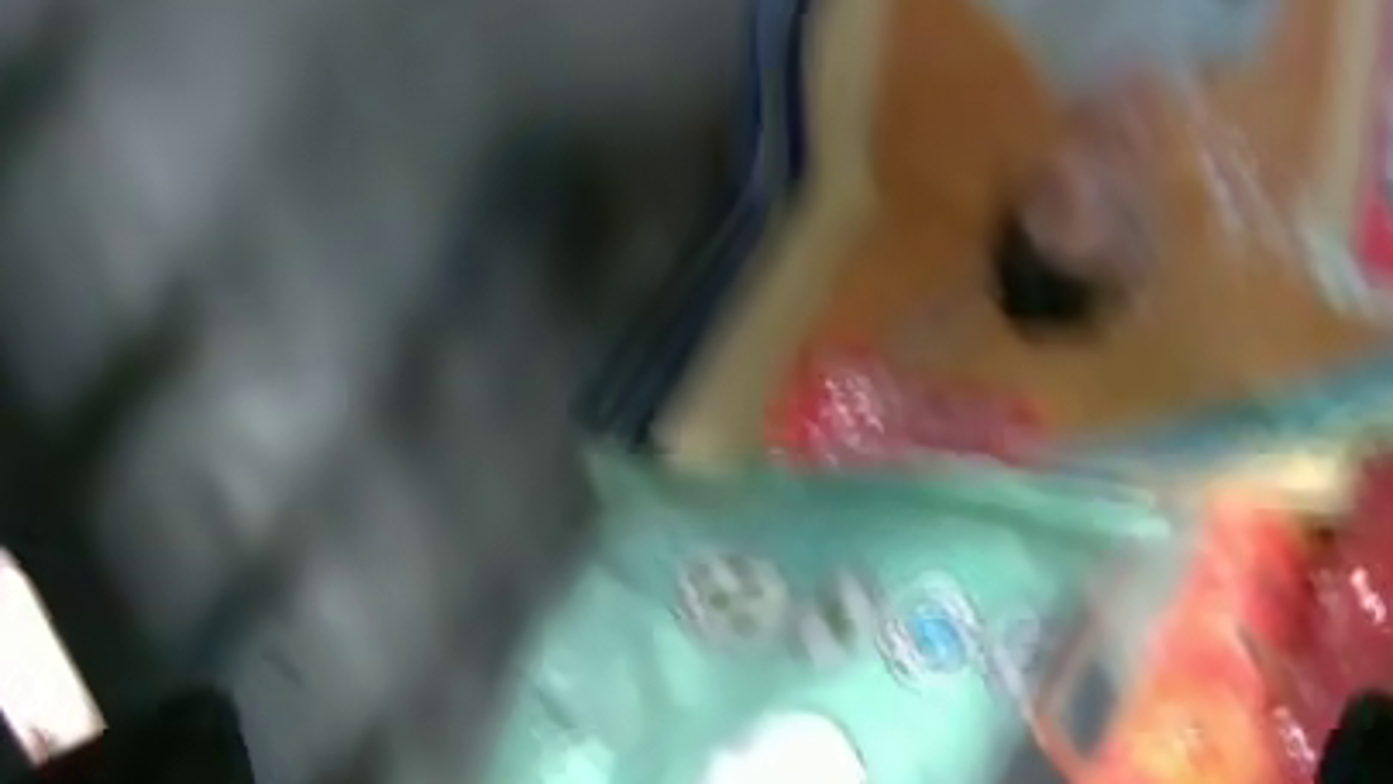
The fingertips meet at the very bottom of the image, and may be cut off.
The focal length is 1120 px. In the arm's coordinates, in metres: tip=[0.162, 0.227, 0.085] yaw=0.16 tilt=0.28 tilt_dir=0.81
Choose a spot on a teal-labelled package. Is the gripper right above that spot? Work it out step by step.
Teal-labelled package: pixel (768, 713)
Where the gripper would land: (682, 528)
Error right in the picture ≈ 0.011 m
Error up in the picture ≈ -0.027 m
Picture right, in the arm's axes = (cos(yaw), sin(yaw)) = (cos(0.16), sin(0.16)) = (0.987, 0.159)
Picture up, in the arm's axes = (-sin(yaw), cos(yaw)) = (-0.159, 0.987)
Move = error right × picture right + error up × picture up = 0.011 × (0.987, 0.159) + (-0.027) × (-0.159, 0.987) = (0.015, -0.025) m
New position = tip + move = (0.162, 0.227) + (0.015, -0.025) = (0.177, 0.202) m
Length of the move = √(0.015² + (-0.025)²) = 0.029 m
Lined up (within 0.02 m)? 0.029 ≥ 0.02, so no
